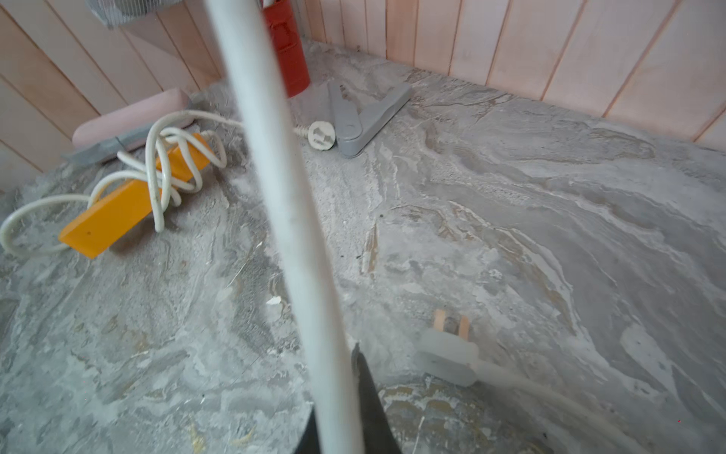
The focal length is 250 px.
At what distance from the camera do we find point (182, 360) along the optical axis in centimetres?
20.3

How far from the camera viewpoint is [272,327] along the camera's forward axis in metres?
0.206

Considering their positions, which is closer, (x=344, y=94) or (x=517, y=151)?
(x=517, y=151)

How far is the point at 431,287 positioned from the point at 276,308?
0.425ft

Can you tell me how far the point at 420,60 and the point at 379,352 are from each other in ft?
1.458

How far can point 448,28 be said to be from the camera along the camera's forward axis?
1.238ft

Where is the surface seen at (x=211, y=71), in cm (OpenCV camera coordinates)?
(-30.7, -32.0, 57.0)

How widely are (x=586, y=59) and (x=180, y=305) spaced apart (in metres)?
0.496

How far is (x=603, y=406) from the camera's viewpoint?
5.73 inches

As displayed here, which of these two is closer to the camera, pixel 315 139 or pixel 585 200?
pixel 585 200

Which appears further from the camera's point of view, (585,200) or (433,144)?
(433,144)

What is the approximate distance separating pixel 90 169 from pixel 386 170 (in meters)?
0.474

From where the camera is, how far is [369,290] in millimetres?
210

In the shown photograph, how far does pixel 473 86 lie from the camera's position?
0.354 meters

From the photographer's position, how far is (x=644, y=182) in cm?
22.3

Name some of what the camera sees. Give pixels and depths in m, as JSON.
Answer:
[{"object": "pink case", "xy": [130, 118], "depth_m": 0.397}, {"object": "red cup", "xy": [284, 51], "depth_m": 0.387}]

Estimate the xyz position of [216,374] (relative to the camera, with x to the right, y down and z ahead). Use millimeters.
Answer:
(-100, 106, 192)

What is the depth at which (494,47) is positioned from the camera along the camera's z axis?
34.8cm
